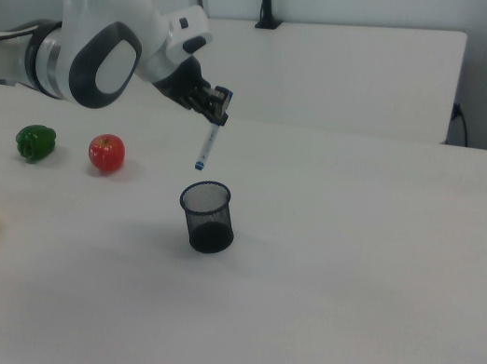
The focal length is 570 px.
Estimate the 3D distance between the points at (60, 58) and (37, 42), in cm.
6.1
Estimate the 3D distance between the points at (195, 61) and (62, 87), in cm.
22.1
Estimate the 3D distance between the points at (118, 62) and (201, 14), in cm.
15.9
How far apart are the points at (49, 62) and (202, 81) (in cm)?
24.2
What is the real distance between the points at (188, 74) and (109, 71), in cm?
16.1
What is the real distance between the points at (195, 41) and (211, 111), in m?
0.160
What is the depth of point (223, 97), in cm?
85.1
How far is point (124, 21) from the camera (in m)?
0.710
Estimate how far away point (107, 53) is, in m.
0.685
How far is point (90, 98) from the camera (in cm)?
70.2
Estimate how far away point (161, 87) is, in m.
0.832
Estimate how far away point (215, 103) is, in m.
0.860
